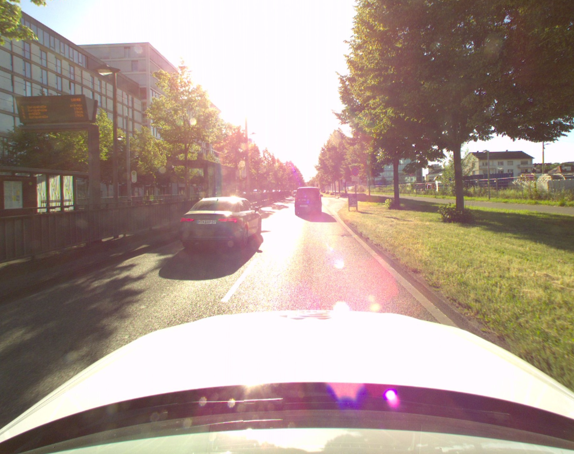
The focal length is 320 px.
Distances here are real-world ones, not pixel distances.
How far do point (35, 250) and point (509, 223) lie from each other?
14.2m

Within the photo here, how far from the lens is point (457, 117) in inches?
475

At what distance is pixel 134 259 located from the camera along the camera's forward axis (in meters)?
7.64

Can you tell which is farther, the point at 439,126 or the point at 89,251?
the point at 439,126

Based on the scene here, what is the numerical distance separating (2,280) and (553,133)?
17.2 m

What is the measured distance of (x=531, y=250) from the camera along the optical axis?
21.8ft

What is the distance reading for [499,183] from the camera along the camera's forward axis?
27495 mm

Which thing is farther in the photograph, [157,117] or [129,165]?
[129,165]

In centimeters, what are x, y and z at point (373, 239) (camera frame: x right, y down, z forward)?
(242, 32, 882)

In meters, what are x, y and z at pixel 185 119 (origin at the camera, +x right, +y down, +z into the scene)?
(-4.52, -4.76, 13.91)

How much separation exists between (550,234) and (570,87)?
434 centimetres

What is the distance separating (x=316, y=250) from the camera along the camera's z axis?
8.25 metres

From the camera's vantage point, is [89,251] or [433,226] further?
[433,226]

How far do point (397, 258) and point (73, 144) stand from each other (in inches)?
1001

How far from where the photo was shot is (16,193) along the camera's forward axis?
19214mm

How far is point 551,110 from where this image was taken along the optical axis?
772 cm

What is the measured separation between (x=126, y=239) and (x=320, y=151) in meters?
56.1

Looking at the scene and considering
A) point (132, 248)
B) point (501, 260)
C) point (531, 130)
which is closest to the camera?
point (501, 260)

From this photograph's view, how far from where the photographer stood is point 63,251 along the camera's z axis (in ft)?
22.1

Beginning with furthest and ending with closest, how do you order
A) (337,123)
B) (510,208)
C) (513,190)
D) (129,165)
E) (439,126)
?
(129,165) > (513,190) > (337,123) > (510,208) > (439,126)

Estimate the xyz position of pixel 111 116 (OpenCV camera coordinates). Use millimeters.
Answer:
(-4621, -2896, 8304)

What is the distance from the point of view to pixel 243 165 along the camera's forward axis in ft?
92.8

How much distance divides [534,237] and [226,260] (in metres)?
8.09
